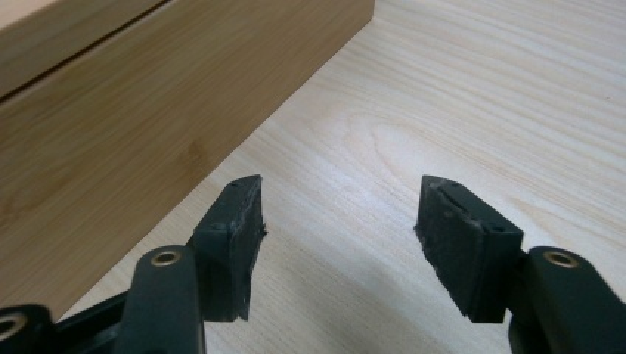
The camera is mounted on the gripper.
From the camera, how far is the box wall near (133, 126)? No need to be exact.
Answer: 0.10 m
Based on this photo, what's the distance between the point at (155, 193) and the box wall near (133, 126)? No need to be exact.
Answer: 0.03 m
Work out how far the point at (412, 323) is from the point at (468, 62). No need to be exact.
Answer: 0.15 m
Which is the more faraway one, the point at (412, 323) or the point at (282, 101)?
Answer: the point at (282, 101)
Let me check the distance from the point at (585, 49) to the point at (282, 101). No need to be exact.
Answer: 0.18 m
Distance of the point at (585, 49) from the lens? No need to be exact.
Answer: 0.19 m
